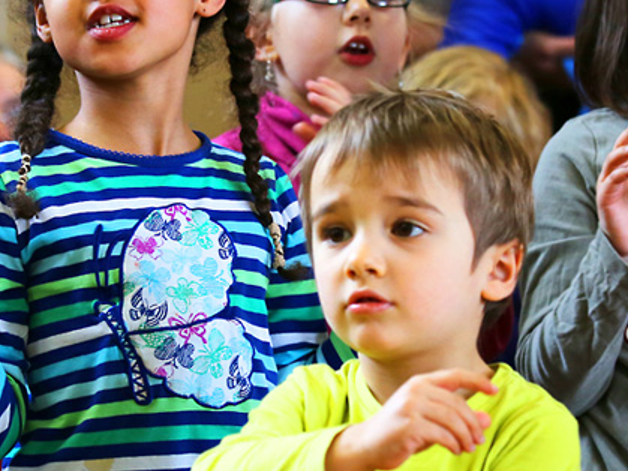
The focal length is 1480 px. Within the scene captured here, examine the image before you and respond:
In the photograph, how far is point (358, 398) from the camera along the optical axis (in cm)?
124

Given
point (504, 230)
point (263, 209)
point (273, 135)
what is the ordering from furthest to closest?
point (273, 135)
point (263, 209)
point (504, 230)

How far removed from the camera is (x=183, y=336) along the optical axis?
140 centimetres

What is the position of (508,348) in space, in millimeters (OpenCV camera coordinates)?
(262, 152, 1985)

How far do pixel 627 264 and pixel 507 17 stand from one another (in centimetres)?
123

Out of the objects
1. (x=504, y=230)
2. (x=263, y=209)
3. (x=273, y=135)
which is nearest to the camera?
(x=504, y=230)

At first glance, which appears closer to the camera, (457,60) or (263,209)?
(263,209)

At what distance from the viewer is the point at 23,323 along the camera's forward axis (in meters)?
1.42

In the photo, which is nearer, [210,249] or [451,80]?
[210,249]

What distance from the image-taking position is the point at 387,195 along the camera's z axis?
1.19 metres

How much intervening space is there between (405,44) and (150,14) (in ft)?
2.49

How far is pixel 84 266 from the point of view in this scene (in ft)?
4.61

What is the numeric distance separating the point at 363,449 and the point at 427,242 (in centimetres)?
21

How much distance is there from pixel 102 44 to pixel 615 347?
1.98ft

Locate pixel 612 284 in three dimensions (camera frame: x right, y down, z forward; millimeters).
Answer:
(295, 48, 1458)

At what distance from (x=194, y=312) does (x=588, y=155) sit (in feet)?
1.72

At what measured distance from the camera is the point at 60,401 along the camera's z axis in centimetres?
140

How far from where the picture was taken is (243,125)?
1576 millimetres

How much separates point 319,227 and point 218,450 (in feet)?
0.65

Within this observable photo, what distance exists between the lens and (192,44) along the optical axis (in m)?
1.58

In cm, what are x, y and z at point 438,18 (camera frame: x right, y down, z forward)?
(22, -39, 264)

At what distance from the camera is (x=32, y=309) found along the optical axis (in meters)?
1.42

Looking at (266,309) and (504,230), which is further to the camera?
(266,309)
